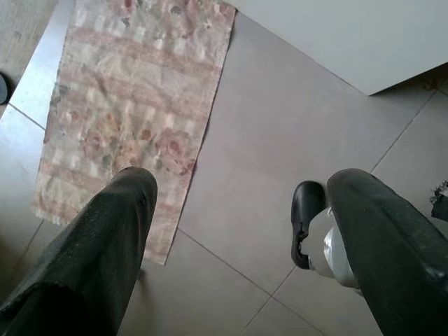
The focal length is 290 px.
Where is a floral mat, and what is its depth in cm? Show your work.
Location: (134, 98)
Endpoints: (53, 95), (203, 136)
Size in pixels = √((203 − 53)² + (136 − 95)²) = 156 px
Actual size ≈ 38.1 cm
Distance = focal length × actual size ÷ size in pixels = 290 × 38.1 ÷ 156 = 70.8 cm
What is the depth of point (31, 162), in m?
0.706
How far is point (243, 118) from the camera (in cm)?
63.3
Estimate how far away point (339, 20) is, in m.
0.393
